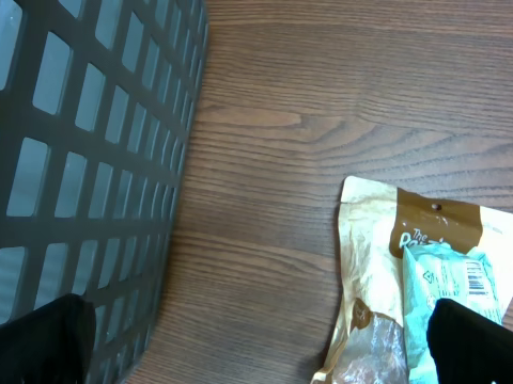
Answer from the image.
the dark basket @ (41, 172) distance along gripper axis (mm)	37
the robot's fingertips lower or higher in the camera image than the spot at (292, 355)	higher
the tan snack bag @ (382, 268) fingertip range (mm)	192
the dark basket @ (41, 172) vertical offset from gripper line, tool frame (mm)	up by 27
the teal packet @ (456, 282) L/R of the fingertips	right
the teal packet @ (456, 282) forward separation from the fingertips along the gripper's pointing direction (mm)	122
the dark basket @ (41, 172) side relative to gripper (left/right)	left
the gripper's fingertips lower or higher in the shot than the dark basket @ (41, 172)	lower
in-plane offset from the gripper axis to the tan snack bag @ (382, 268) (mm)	right by 96, down by 93
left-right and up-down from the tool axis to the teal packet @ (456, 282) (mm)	right by 145, down by 93
